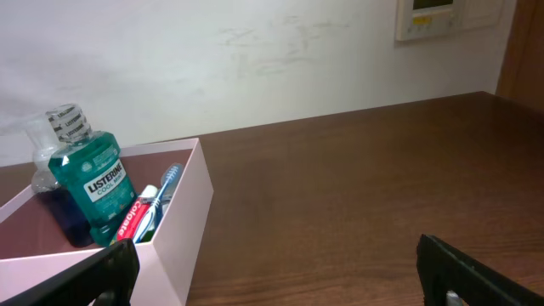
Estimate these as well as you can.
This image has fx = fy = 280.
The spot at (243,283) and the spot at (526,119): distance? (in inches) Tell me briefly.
approx 23.0 in
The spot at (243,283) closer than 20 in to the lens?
Yes
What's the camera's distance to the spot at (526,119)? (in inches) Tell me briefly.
About 19.9 in from the camera.
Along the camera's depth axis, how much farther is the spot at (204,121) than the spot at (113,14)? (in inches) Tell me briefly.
4.6 in.
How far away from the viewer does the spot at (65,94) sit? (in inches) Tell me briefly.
I'd estimate 22.3 in.
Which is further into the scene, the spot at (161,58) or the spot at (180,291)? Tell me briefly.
The spot at (161,58) sits farther back.
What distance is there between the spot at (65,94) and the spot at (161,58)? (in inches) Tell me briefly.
Around 8.6 in.
